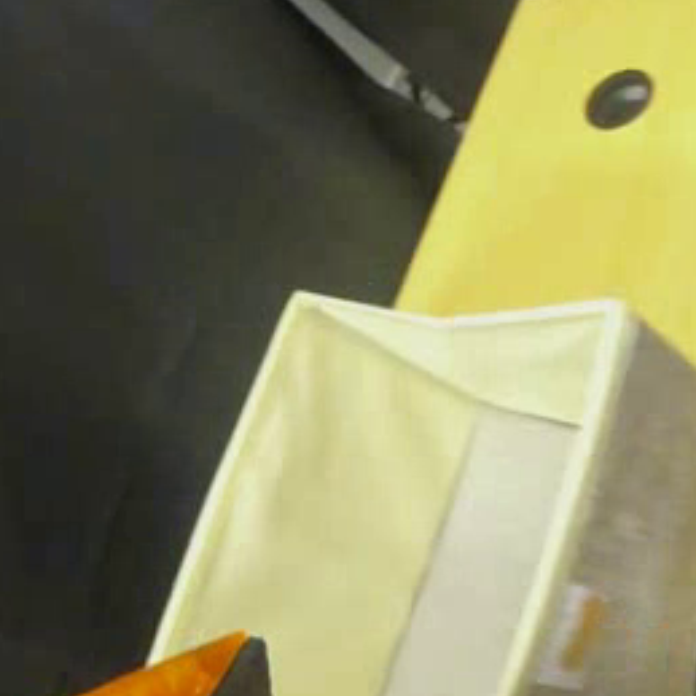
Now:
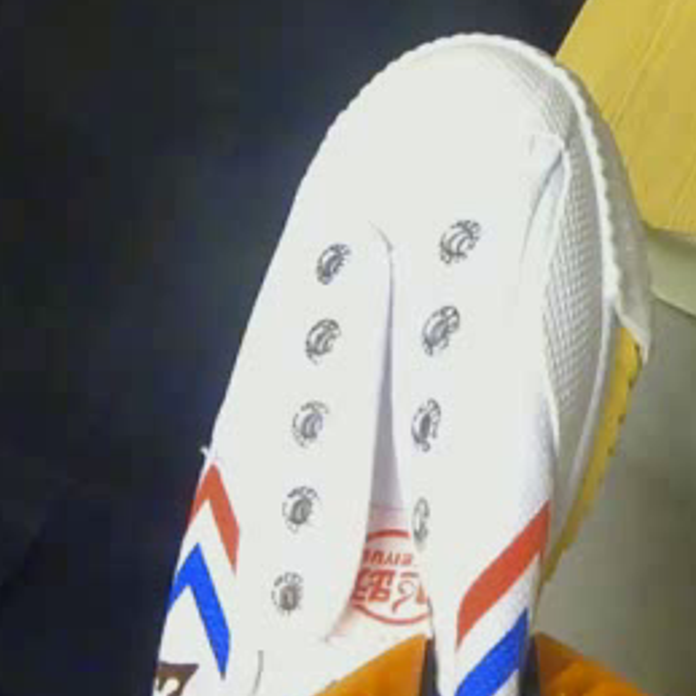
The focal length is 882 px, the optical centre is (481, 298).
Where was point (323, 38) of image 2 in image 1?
[254, 252]
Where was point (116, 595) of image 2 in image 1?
out of view
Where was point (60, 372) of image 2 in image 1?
[44, 562]
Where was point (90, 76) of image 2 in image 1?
[45, 290]
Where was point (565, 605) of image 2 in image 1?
hidden
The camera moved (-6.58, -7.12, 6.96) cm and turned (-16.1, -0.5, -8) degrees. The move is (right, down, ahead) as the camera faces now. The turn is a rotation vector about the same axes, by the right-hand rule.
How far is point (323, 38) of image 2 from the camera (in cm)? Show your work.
Match in image 1: (254, 252)
Lens distortion: too large to triangulate
Depth ≈ 87.7 cm
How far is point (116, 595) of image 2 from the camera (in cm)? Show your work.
Match in image 1: out of view, so can't triangulate
Depth ≈ 96.9 cm
